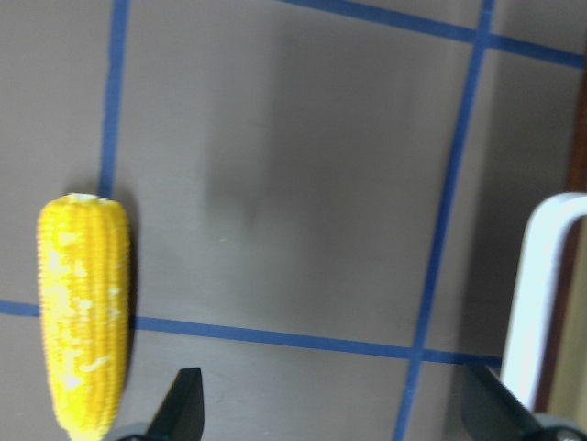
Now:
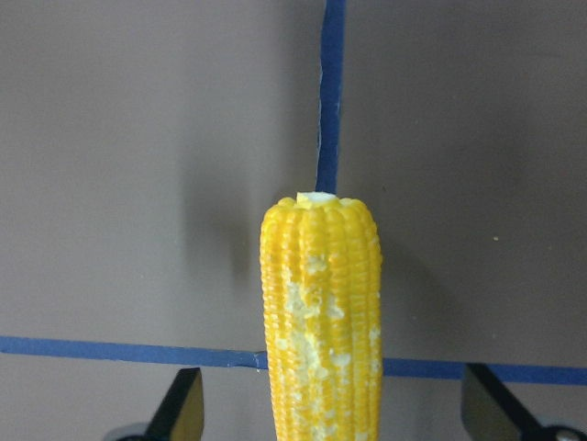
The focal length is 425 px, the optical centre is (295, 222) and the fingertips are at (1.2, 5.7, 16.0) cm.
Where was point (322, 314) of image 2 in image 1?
[72, 273]
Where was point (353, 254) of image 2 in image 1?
[96, 235]
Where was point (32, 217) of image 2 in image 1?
out of view
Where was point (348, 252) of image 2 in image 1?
[92, 233]
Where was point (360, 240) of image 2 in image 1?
[102, 226]
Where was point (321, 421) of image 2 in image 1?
[69, 346]
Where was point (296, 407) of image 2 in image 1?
[53, 336]
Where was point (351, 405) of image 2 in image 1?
[91, 336]
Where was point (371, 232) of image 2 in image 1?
[114, 223]
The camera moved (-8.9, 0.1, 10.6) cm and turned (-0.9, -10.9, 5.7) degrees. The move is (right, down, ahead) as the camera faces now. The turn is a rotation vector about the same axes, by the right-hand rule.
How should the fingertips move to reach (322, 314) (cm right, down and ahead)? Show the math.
In image 1: (72, 273)
Lens distortion: small
With the camera's turn undone = (72, 273) rotated by (0.9, 10.9, -5.7) degrees = (172, 279)
Shift in x = 172 - 322 = -150 px
Pixels from centre = 172 - 295 = -123 px
Depth = (focal length × move right - pixels from centre × move ahead) / shift = (425 × (-8.9) - (-123) × 10.6) / (-150) = (-3782.5 - (-1303.8)) / (-150) = -2478.7 / (-150) = 16.5 cm
Right of the camera = (x - centre x) × depth / focal length = (322 - 295) × 16.5 / 425 = 1.0 cm
Down from the camera = (y - centre y) × depth / focal length = (314 - 222) × 16.5 / 425 = 3.6 cm
From the fingertips = (right, down, depth) - fingertips = (1.0, 3.6, 16.5) - (1.2, 5.7, 16.0) = (-0.2, -2.1, 0.5) cm
Between the fingers? no
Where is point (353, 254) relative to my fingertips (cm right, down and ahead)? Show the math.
In image 1: (96, 235)
Lens distortion: small
With the camera's turn undone = (96, 235) rotated by (0.9, 10.9, -5.7) degrees = (189, 242)
Shift in x = 189 - 353 = -164 px
Pixels from centre = 189 - 295 = -106 px
Depth = (focal length × move right - pixels from centre × move ahead) / shift = (425 × (-8.9) - (-106) × 10.6) / (-164) = (-3782.5 - (-1123.6)) / (-164) = -2658.9 / (-164) = 16.2 cm
Right of the camera = (x - centre x) × depth / focal length = (353 - 295) × 16.2 / 425 = 2.2 cm
Down from the camera = (y - centre y) × depth / focal length = (254 - 222) × 16.2 / 425 = 1.2 cm
From the fingertips = (right, down, depth) - fingertips = (2.2, 1.2, 16.2) - (1.2, 5.7, 16.0) = (1.0, -4.5, 0.2) cm
Between the fingers? no
